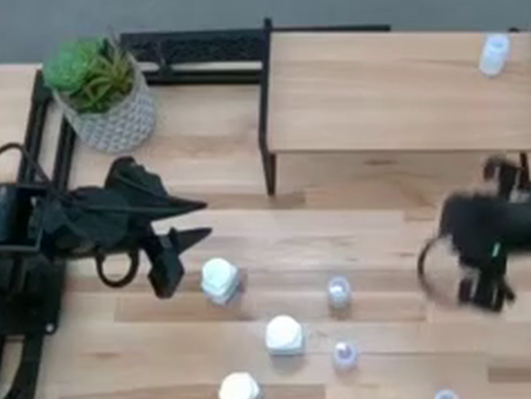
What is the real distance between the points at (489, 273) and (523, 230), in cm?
13.4
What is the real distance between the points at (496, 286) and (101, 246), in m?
0.452
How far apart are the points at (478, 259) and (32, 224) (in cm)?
49.2
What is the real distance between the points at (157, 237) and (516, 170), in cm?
43.2
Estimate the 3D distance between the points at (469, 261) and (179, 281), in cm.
33.9
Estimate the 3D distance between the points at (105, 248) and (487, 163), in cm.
45.6
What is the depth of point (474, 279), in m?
0.801
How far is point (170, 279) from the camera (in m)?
0.808
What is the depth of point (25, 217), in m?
0.764
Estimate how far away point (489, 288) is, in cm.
80.6
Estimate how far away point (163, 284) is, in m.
0.813
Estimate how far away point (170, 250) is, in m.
0.822
